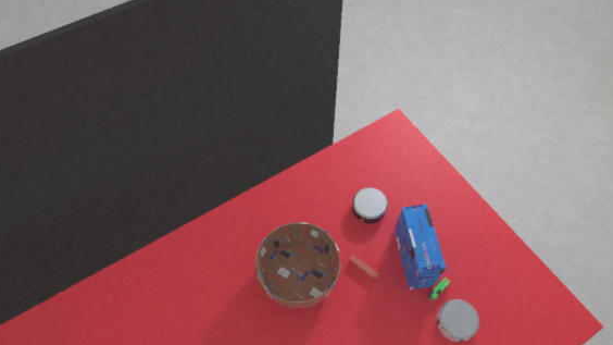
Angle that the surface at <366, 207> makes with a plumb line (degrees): 90
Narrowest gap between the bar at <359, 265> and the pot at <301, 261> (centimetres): 4
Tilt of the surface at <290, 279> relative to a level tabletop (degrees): 0
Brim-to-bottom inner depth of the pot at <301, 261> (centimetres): 9
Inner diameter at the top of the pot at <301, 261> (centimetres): 18
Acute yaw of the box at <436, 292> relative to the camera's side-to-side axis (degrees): 44
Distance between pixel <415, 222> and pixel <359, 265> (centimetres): 16
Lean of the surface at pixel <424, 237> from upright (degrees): 90
